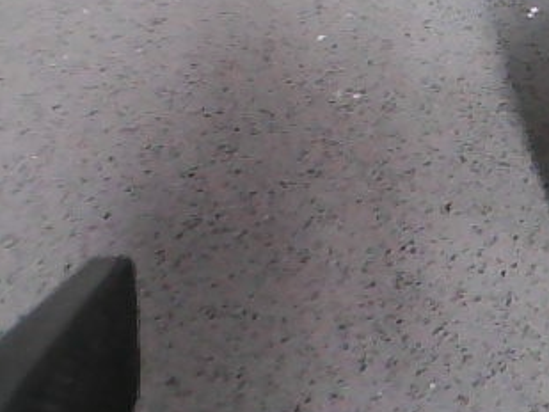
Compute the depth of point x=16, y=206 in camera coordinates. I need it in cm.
38.4 centimetres

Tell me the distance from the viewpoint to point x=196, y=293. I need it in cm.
36.1 centimetres

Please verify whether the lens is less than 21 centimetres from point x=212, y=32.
no

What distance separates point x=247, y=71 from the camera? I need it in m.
0.411 metres

